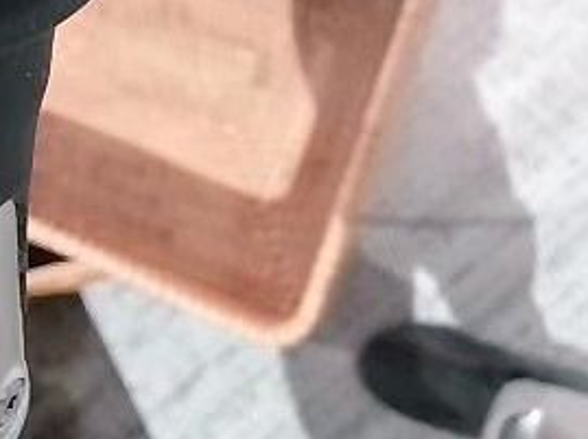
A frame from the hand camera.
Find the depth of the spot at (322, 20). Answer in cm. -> 46.9 centimetres
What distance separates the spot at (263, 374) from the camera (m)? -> 0.554 metres
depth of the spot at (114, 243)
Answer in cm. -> 46.2 centimetres
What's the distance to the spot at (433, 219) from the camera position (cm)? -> 54.5 centimetres
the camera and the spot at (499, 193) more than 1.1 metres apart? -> no
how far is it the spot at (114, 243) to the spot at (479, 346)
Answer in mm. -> 273 millimetres
